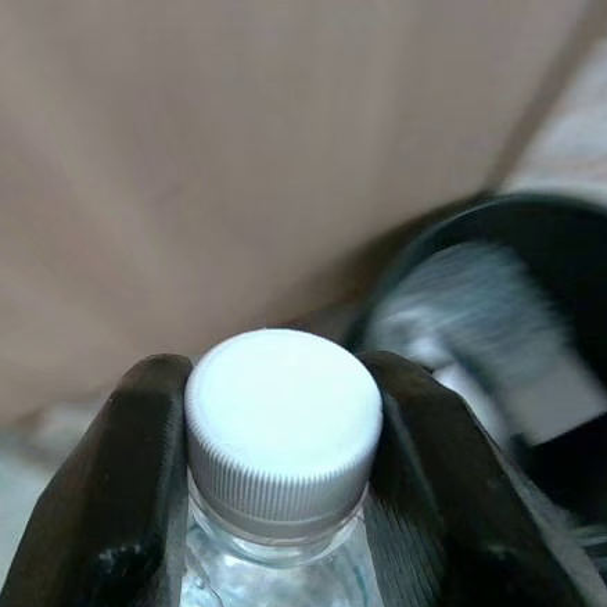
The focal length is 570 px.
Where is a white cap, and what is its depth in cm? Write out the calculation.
Position in the image: (282, 405)
Edge pixels: (283, 330), (283, 538)
Span in the image = 538 − 330 = 208 px
Actual span ≈ 3.2 cm
Distance = focal length × actual span / span in the image = 570 × 3.2 / 208 = 8.8 cm
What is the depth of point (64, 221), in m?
0.363
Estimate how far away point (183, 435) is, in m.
0.080
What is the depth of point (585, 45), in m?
0.354
